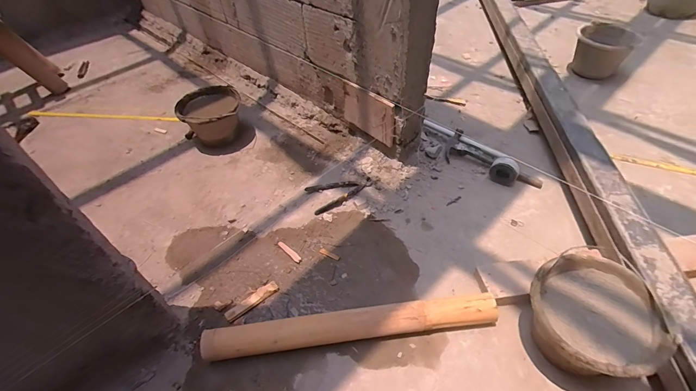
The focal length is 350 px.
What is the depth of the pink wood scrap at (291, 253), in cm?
100.6
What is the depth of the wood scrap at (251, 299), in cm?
90.9
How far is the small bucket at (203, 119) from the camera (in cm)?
141.5
